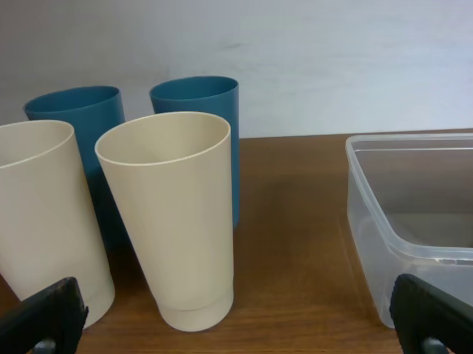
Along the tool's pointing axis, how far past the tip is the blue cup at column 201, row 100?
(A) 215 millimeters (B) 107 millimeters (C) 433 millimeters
(A) 215 millimeters
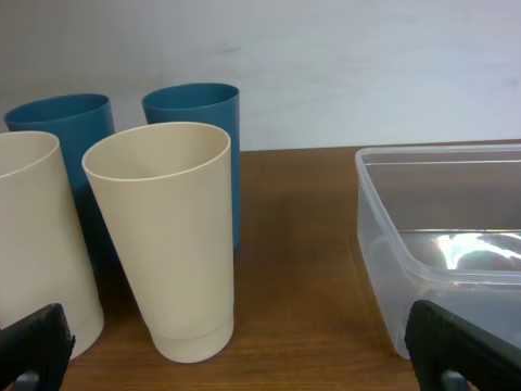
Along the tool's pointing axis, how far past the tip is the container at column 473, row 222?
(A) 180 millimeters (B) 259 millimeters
(B) 259 millimeters
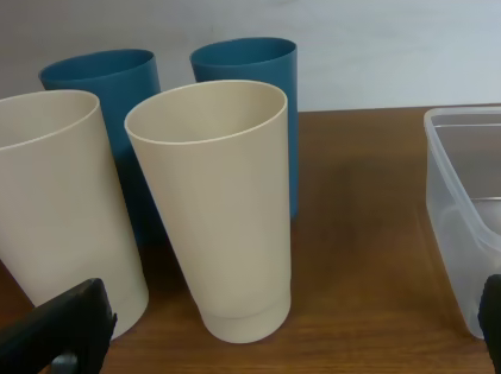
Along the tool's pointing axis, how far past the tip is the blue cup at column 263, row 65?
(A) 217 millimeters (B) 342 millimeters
(A) 217 millimeters
